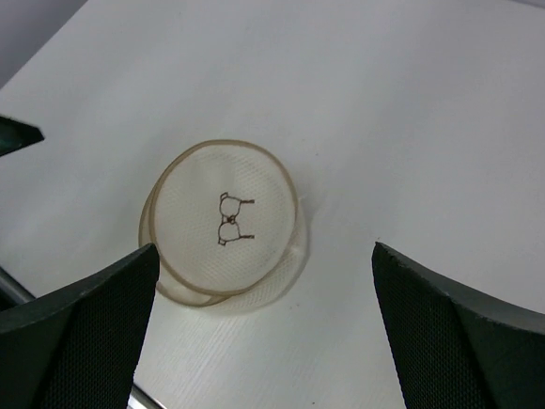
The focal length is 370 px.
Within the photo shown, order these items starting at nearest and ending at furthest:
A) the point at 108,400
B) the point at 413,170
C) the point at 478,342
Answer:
the point at 478,342
the point at 108,400
the point at 413,170

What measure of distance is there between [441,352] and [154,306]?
394mm

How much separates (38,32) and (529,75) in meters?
0.810

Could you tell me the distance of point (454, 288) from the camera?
9.9 centimetres

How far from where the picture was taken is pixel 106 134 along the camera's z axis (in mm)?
535

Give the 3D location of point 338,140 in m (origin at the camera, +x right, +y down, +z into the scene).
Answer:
(0.086, -0.083, 0.478)

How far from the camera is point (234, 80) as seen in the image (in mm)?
539

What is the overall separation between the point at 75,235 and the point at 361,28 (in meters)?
0.501

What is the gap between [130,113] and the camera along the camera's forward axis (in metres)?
0.543

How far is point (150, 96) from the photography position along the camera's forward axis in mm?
550

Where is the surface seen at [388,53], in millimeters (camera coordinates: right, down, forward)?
(165, -215, 519)

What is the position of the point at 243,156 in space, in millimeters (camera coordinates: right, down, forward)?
(-31, -52, 397)

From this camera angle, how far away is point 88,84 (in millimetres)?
579

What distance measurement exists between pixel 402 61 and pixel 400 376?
0.488 m

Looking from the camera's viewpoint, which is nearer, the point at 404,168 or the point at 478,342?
the point at 478,342

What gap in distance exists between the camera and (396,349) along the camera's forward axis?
12.3 centimetres

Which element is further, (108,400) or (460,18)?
(460,18)

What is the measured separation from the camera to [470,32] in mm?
514

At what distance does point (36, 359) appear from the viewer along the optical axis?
0.231 feet

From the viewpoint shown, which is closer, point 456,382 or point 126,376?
point 456,382

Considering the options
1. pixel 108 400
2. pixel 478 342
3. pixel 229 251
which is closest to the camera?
pixel 478 342

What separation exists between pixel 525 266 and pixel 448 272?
7.9cm

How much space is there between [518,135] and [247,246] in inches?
13.99
